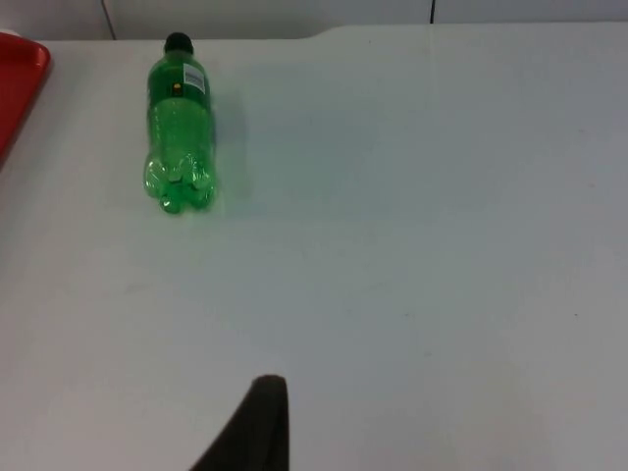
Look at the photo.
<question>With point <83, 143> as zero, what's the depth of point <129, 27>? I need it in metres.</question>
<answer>approximately 0.137 m</answer>
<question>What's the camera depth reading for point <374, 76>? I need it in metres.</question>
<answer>approximately 0.673 m</answer>
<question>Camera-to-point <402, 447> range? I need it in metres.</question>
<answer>approximately 0.401 m</answer>
